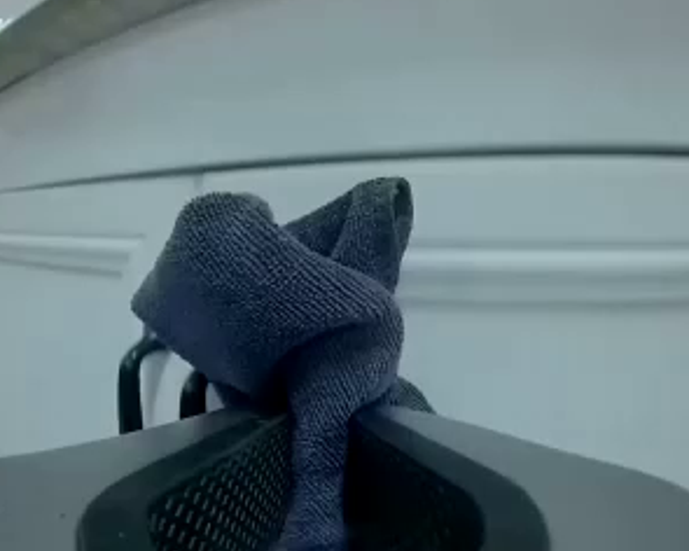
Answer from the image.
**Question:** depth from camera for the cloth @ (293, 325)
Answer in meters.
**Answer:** 0.087 m

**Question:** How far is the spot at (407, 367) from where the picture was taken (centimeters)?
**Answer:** 13.1 cm

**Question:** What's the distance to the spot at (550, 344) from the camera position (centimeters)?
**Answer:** 11.6 cm

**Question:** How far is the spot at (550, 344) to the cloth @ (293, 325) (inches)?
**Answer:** 3.6 in

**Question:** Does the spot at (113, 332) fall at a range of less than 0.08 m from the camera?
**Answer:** nope

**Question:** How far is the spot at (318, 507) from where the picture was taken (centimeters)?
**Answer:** 10.0 cm

